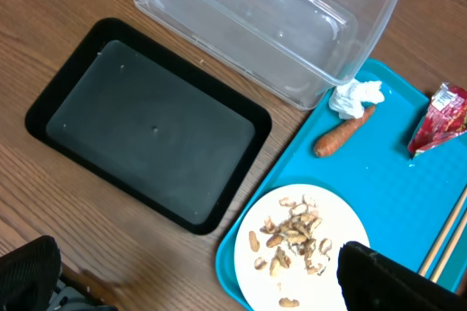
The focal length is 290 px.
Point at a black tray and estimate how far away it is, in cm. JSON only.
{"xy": [132, 112], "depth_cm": 39.9}
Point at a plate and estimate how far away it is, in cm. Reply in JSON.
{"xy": [316, 289], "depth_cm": 38.4}
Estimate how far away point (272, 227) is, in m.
0.391
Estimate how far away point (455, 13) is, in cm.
50.4
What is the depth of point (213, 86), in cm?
40.7
